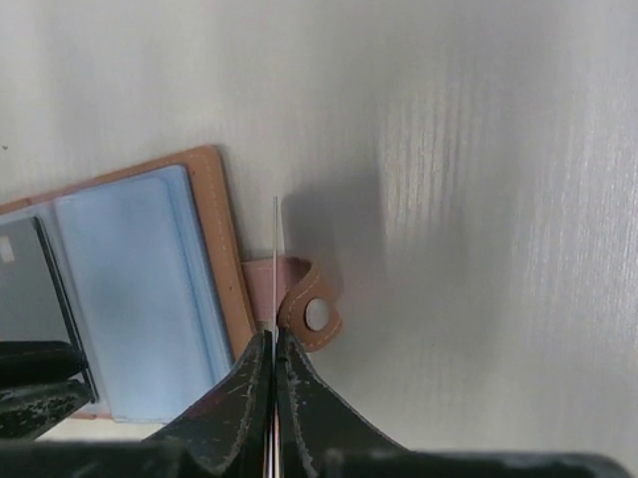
### What's the range from the camera to the spot located at (9, 281)? Measure in millimetres. Return JSON.
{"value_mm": 225}

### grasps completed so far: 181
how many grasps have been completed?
181 grasps

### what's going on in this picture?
a dark gripper is reaching over a pale surface where an open brown holder with clear plastic sleeves and a snap strap is lying.

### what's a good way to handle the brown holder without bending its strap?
grip it by the stiff outer edge

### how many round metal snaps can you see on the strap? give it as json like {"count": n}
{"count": 1}

### Estimate the distance from the camera to the point at (325, 159). Measure in millimetres. Return JSON.
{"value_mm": 160}

